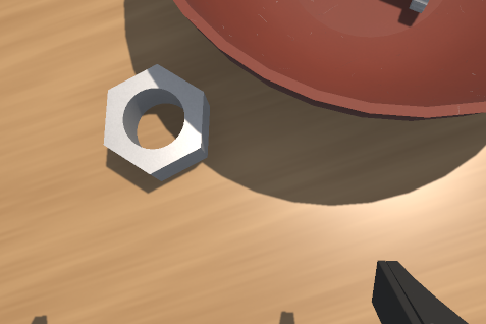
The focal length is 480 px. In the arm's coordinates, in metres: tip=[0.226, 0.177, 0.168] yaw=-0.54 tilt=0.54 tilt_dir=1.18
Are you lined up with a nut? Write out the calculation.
Nut: at (143, 99)
Going straight down, the gripper lands at: (220, 267)
Error right in the picture ≈ -0.030 m
Error up in the picture ≈ 0.069 m
Picture right, in the arm's axes = (cos(yaw), sin(yaw)) = (cos(-0.54), sin(-0.54)) = (0.858, -0.514)
Picture up, in the arm's axes = (-sin(yaw), cos(yaw)) = (0.514, 0.858)
Move = error right * picture right + error up * picture up = -0.030 * (0.858, -0.514) + 0.069 * (0.514, 0.858) = (0.010, 0.075) m
Goal = tip + move = (0.226, 0.177) + (0.010, 0.075) = (0.236, 0.252) m
Length of the move = sqrt(0.010^2 + 0.075^2) = 0.076 m
Lined up (within 0.02 m)? 0.076 >= 0.02, so no
